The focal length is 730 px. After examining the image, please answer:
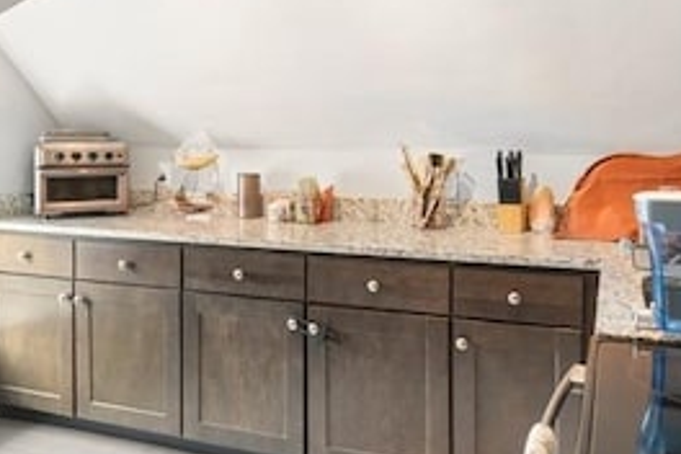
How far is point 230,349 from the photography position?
10.1 feet

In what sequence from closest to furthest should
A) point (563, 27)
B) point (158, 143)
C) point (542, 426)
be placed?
point (542, 426)
point (563, 27)
point (158, 143)

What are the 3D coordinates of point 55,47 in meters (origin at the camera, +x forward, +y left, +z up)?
(3.43, 1.35, 0.87)

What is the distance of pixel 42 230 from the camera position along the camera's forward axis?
333 centimetres

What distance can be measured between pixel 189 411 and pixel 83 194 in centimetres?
120

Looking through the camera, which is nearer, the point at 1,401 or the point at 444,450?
the point at 444,450

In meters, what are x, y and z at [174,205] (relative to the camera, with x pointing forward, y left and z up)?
(3.77, 0.85, 0.13)

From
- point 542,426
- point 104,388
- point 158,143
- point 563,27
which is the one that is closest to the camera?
point 542,426

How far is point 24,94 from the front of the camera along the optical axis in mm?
3689

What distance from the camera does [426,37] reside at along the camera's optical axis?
2813 mm

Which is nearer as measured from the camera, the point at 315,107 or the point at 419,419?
the point at 419,419

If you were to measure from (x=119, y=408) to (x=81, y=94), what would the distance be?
1546 millimetres

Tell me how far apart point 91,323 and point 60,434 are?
544 mm

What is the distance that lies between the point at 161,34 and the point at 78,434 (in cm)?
184

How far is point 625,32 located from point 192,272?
6.44 ft

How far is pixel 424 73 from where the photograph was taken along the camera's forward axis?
2977 mm

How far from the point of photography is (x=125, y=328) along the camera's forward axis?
326 cm

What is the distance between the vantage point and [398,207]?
3.43 m

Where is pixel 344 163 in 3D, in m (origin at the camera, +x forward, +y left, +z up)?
(3.54, -0.02, 0.32)

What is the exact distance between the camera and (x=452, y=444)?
9.00ft

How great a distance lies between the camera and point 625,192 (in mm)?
2891

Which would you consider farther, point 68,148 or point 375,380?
point 68,148

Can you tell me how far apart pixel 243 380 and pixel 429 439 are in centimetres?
79
